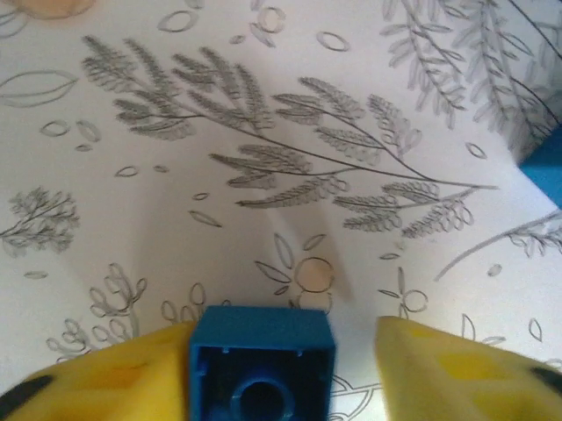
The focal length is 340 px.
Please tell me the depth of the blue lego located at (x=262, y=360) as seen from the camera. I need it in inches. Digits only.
3.1
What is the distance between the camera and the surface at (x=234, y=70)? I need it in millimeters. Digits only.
88
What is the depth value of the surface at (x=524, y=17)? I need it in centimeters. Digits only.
8.7
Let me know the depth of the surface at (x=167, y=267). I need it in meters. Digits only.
0.094
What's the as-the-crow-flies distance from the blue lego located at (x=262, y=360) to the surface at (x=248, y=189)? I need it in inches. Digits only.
1.7
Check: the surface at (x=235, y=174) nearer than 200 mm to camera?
Yes.
